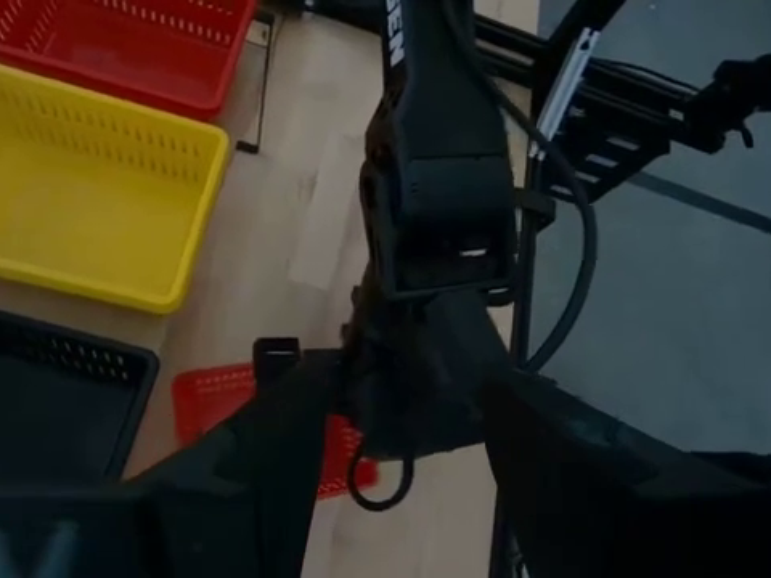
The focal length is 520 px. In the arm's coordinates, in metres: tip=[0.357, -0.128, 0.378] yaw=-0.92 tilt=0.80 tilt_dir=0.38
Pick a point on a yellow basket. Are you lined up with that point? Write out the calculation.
Yellow basket: at (47, 185)
Spot straight below the gripper: (257, 488)
Offset right in the picture ≈ -0.161 m
Offset up in the picture ≈ 0.169 m
Picture right, in the arm's axes = (cos(yaw), sin(yaw)) = (cos(-0.92), sin(-0.92)) = (0.606, -0.796)
Picture up, in the arm's axes = (-sin(yaw), cos(yaw)) = (0.796, 0.606)
Move = offset right × picture right + offset up × picture up = -0.161 × (0.606, -0.796) + 0.169 × (0.796, 0.606) = (0.037, 0.231) m
New position = tip + move = (0.357, -0.128) + (0.037, 0.231) = (0.394, 0.103) m
Length of the move = √(0.037² + 0.231²) = 0.234 m
Lined up (within 0.02 m)? 0.234 ≥ 0.02, so no
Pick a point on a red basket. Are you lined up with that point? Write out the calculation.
Red basket: at (151, 50)
Spot straight below the gripper: (257, 488)
Offset right in the picture ≈ -0.118 m
Offset up in the picture ≈ 0.299 m
Picture right, in the arm's axes = (cos(yaw), sin(yaw)) = (cos(-0.92), sin(-0.92)) = (0.606, -0.796)
Picture up, in the arm's axes = (-sin(yaw), cos(yaw)) = (0.796, 0.606)
Move = offset right × picture right + offset up × picture up = -0.118 × (0.606, -0.796) + 0.299 × (0.796, 0.606) = (0.166, 0.275) m
New position = tip + move = (0.357, -0.128) + (0.166, 0.275) = (0.523, 0.147) m
Length of the move = √(0.166² + 0.275²) = 0.321 m
Lined up (within 0.02 m)? 0.321 ≥ 0.02, so no
